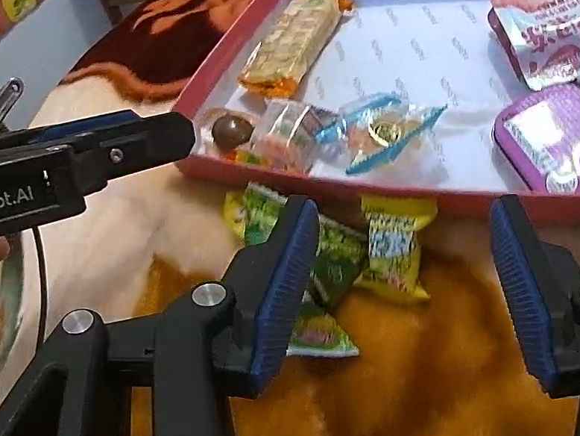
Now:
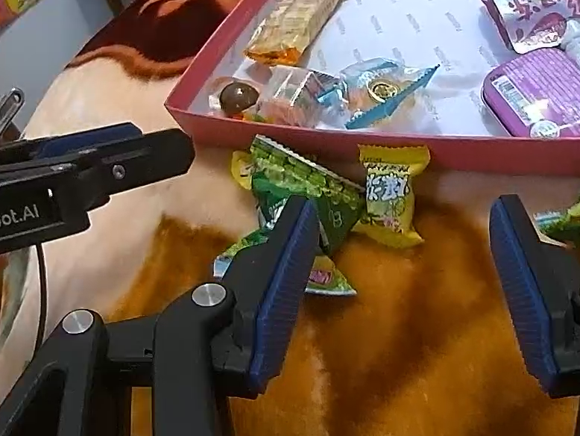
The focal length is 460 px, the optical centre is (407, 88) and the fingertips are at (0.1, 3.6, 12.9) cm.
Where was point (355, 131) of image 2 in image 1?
[356, 178]
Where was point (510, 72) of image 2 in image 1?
[523, 111]
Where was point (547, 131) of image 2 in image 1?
[564, 178]
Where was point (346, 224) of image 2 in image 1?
[347, 278]
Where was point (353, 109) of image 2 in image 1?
[354, 149]
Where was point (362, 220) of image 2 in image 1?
[364, 275]
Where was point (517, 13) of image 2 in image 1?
[531, 44]
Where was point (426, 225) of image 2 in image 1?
[434, 279]
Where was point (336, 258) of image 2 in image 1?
[337, 314]
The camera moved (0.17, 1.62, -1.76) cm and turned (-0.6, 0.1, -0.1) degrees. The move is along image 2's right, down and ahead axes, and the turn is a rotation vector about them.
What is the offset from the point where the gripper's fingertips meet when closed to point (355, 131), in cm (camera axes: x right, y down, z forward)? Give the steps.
In image 1: (356, 178)
Lens distortion: small
With the camera's turn undone = (356, 178) rotated by (0.6, -0.1, 0.1) degrees = (355, 173)
Shift in y = 173 - 131 = 42 px
Pixels from centre = 173 - 88 = 85 px
Depth = (focal length × move down - pixels from centre × move ahead) / shift = (460 × 1.62 - 85 × (-1.76)) / 42 = (745.2 - (-149.6)) / 42 = 894.8 / 42 = 21.3 cm
Right of the camera = (x - centre x) × depth / focal length = (355 - 407) × 21.3 / 460 = -2.4 cm
Down from the camera = (y - centre y) × depth / focal length = (131 - 88) × 21.3 / 460 = 2.0 cm
From the fingertips = (right, down, depth) - fingertips = (-2.4, 2.0, 21.3) - (0.1, 3.6, 12.9) = (-2.5, -1.6, 8.4) cm
Between the fingers? no
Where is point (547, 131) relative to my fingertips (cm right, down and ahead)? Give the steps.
In image 1: (564, 178)
Lens distortion: too large to triangulate
Estimated depth ≈ 18.9 cm
Right of the camera ≈ 6.0 cm
Down from the camera ≈ 1.8 cm
From the fingertips = (right, down, depth) - fingertips = (6.0, 1.8, 18.9) - (0.1, 3.6, 12.9) = (5.9, -1.8, 6.0) cm
Between the fingers? no
